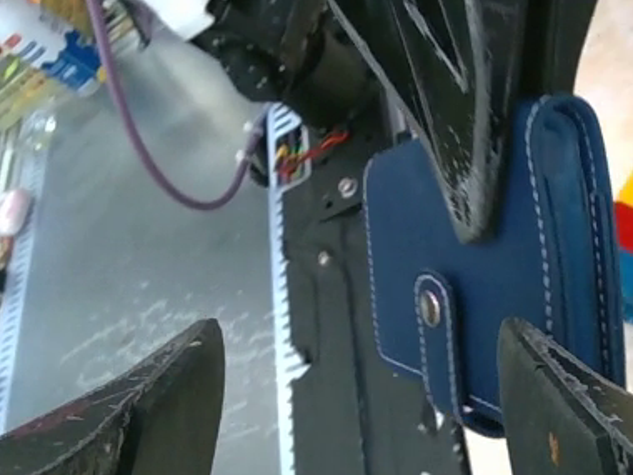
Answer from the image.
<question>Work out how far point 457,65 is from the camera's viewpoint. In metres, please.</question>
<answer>Approx. 0.157 m</answer>
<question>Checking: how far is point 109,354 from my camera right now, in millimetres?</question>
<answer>Approx. 636 mm</answer>
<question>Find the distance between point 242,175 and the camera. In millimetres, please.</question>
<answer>Approx. 611 mm</answer>
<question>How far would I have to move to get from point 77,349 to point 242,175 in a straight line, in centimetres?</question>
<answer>Approx. 22.5 cm</answer>
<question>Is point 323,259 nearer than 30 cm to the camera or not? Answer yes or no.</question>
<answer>No</answer>
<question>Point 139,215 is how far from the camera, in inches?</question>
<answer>Approx. 27.2 in</answer>
